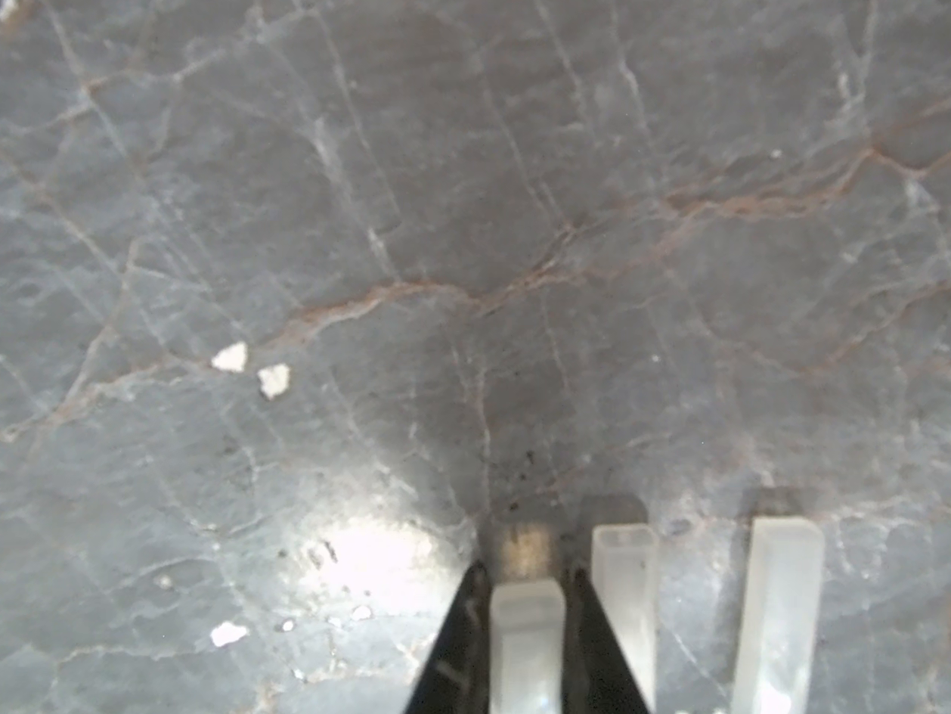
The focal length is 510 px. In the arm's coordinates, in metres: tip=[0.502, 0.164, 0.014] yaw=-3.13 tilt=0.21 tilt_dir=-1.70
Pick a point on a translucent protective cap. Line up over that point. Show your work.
Translucent protective cap: pixel (526, 637)
Spot straight below the gripper: (536, 589)
Gap right in the picture ≈ -0.002 m
Gap up in the picture ≈ 0.004 m
Picture right, in the arm's axes = (cos(yaw), sin(yaw)) = (cos(-3.13), sin(-3.13)) = (-1.000, -0.012)
Picture up, in the arm's axes = (-sin(yaw), cos(yaw)) = (0.012, -1.000)
Move = gap right × picture right + gap up × picture up = -0.002 × (-1.000, -0.012) + 0.004 × (0.012, -1.000) = (0.002, -0.004) m
Target = tip + move = (0.502, 0.164) + (0.002, -0.004) = (0.504, 0.160) m
Distance to move = √(0.002² + (-0.004)²) = 0.004 m
Lined up already (within 0.02 m)? 0.004 < 0.02, so yes
